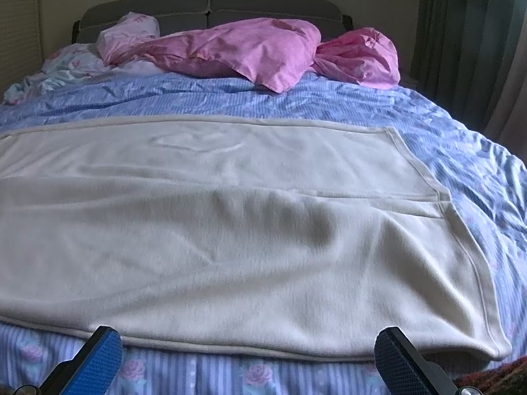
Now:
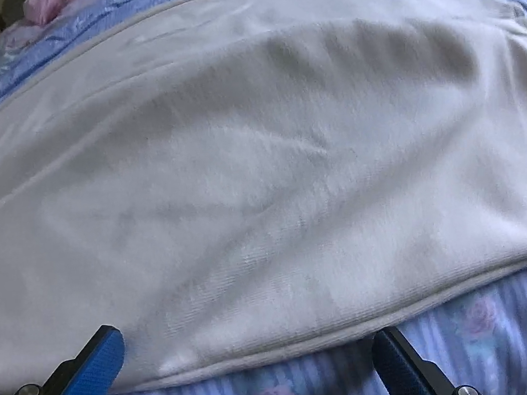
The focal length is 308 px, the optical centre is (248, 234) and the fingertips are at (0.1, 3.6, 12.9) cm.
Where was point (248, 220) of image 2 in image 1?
[159, 280]
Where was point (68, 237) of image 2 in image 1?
[71, 251]
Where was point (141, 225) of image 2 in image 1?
[111, 262]
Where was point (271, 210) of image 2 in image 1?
[167, 278]
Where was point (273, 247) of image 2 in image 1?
[159, 293]
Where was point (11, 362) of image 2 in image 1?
[4, 296]
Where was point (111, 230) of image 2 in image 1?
[95, 258]
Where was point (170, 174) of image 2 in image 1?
[136, 244]
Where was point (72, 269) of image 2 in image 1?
[66, 268]
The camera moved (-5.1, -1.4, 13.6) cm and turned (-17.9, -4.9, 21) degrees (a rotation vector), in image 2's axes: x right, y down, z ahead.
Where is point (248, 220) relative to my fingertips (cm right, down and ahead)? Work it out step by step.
Same point in image 1: (159, 280)
Lens distortion: too large to triangulate
Depth ≈ 13.7 cm
Right of the camera = (x − centre x) × depth / focal length = (248 − 248) × 13.7 / 308 = 0.0 cm
Down from the camera = (y − centre y) × depth / focal length = (220 − 234) × 13.7 / 308 = -0.6 cm
Offset = (right, down, depth) − fingertips = (0.0, -0.6, 13.7) − (0.1, 3.6, 12.9) = (-0.1, -4.2, 0.8) cm
Is that point where the fingertips would close? no
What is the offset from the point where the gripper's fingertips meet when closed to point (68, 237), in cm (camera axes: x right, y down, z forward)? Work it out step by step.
Same point in image 1: (71, 251)
Lens distortion: too large to triangulate
Depth ≈ 15.9 cm
Right of the camera ≈ -10.6 cm
Down from the camera ≈ 0.2 cm
Offset = (right, down, depth) − fingertips = (-10.6, 0.2, 15.9) − (0.1, 3.6, 12.9) = (-10.7, -3.4, 3.0) cm
Is that point where the fingertips would close? no
